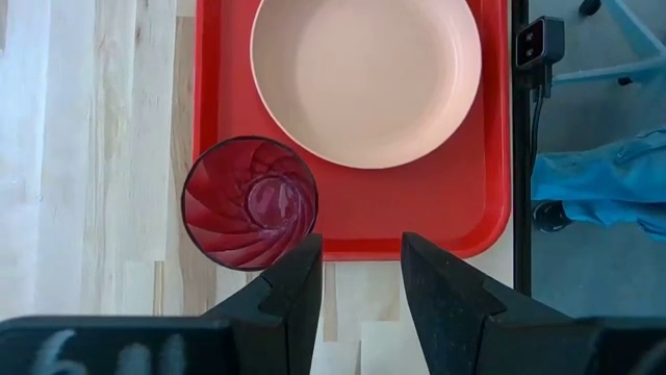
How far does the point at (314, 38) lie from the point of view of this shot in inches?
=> 15.4
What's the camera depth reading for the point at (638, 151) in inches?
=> 36.5
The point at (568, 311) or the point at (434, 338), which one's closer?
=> point at (434, 338)
